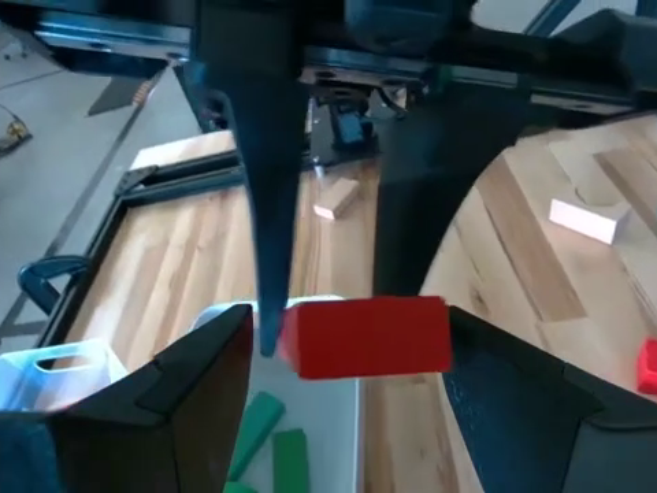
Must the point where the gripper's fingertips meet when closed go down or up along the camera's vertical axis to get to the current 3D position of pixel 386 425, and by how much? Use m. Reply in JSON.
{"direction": "down", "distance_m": 0.122}

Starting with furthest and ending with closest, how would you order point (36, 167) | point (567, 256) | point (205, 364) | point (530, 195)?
1. point (36, 167)
2. point (530, 195)
3. point (567, 256)
4. point (205, 364)

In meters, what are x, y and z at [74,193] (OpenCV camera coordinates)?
(-1.550, -0.321, 2.631)

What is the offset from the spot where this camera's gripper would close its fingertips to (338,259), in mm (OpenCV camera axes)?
(5, -5, 388)

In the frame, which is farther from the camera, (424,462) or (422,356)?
(424,462)

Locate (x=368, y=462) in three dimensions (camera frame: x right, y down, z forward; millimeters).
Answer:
(30, 164, 336)

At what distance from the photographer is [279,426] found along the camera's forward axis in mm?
368

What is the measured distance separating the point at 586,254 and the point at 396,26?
40.8 centimetres

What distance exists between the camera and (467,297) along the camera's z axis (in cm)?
42.2

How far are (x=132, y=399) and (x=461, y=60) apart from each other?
10.2 centimetres

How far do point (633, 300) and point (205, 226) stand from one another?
485 millimetres

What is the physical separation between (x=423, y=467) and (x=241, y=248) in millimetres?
331

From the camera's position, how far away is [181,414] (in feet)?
0.194

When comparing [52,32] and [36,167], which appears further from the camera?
[36,167]

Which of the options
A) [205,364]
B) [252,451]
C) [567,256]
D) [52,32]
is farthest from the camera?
[567,256]

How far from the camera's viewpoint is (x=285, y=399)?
0.386 meters

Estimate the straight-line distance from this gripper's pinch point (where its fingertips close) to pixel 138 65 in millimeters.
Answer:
90

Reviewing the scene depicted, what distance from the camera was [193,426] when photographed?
0.063 metres

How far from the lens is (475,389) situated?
0.290 ft

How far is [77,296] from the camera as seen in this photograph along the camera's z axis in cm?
54.5

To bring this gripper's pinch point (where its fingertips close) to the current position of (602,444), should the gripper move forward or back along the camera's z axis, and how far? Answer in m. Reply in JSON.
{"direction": "back", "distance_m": 0.052}

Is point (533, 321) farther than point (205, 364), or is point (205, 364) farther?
point (533, 321)

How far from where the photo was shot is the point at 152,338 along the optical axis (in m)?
0.478

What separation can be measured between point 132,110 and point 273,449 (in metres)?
3.593

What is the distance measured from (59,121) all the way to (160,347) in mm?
3929

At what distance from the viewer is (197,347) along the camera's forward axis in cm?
7.9

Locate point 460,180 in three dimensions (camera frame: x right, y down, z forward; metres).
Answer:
(0.036, -0.018, 0.122)
